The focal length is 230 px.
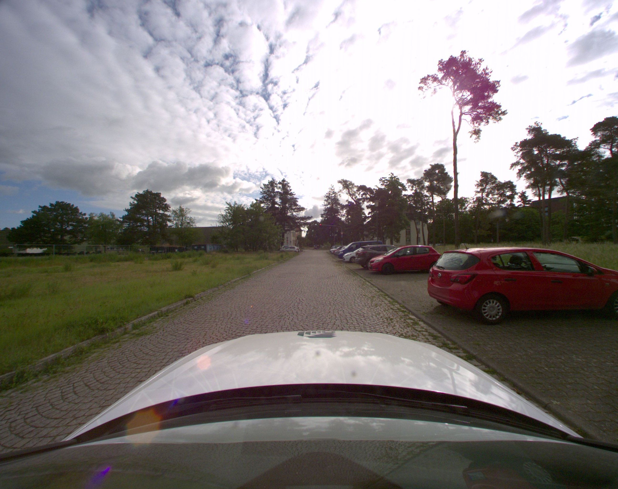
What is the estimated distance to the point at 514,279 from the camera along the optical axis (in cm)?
447

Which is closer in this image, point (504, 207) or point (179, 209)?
point (504, 207)

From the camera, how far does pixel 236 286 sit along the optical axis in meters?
9.35

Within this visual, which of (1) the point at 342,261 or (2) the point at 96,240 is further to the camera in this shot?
(2) the point at 96,240

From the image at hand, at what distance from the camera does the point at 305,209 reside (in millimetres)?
69033

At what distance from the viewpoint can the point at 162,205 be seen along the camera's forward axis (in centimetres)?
7531

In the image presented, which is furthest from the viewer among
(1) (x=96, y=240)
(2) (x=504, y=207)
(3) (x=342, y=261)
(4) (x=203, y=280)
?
(1) (x=96, y=240)

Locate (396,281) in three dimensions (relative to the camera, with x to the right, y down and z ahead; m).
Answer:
(3.56, 1.61, 9.89)

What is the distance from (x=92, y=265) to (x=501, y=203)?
79.9m

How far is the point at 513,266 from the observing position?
4938 millimetres

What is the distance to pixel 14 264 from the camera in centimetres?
2042

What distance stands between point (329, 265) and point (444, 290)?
1312 cm

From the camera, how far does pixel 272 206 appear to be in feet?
218

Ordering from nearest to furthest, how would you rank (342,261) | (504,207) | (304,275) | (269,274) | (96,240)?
(304,275) < (269,274) < (342,261) < (504,207) < (96,240)

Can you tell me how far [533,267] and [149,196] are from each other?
269 feet

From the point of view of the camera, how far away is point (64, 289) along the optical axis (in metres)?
8.79

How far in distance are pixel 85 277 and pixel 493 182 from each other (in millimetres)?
82448

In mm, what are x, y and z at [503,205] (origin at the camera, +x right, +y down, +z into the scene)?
(52170, -10177, 63310)

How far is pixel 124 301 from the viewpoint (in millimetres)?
6044

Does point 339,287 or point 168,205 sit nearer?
point 339,287

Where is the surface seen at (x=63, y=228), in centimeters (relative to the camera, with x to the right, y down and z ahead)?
(-7343, -415, 6787)

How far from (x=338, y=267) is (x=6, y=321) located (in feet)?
46.5

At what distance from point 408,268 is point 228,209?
136 ft
